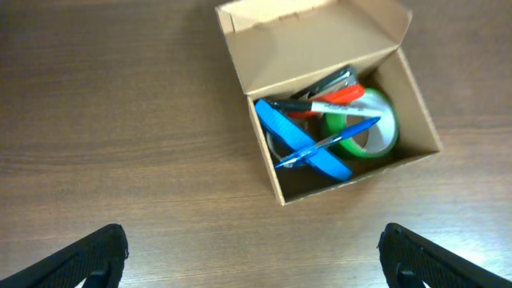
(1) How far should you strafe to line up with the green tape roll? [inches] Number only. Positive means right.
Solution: +6.7
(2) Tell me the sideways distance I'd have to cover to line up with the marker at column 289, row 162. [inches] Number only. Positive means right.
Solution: +1.5
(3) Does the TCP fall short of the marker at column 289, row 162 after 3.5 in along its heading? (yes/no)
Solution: yes
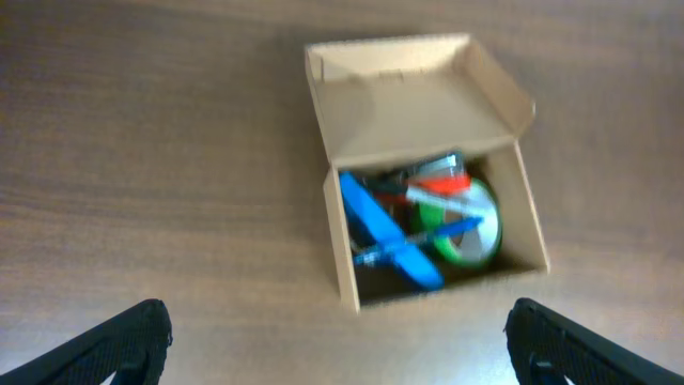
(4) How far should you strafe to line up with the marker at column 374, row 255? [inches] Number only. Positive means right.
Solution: +1.2
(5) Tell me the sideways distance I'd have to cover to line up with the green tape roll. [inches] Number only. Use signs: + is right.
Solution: +5.4
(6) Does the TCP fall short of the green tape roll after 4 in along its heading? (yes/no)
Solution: yes
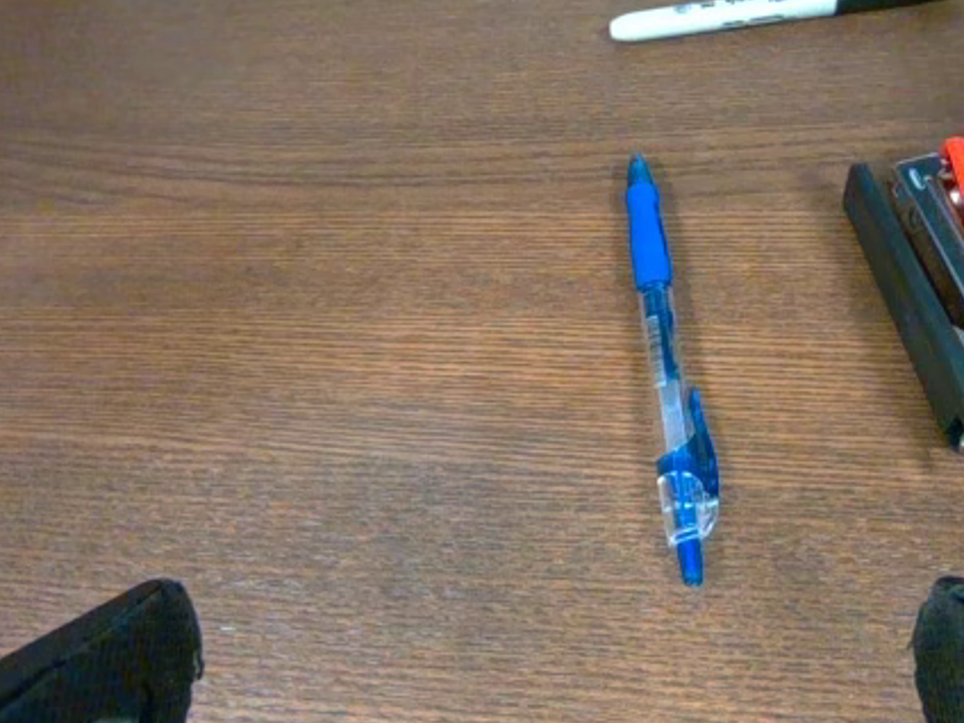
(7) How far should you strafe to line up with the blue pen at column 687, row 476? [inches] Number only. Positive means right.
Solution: +1.3
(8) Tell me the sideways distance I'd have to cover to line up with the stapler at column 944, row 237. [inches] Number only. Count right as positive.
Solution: +4.2
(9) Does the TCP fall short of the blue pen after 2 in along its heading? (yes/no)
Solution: yes
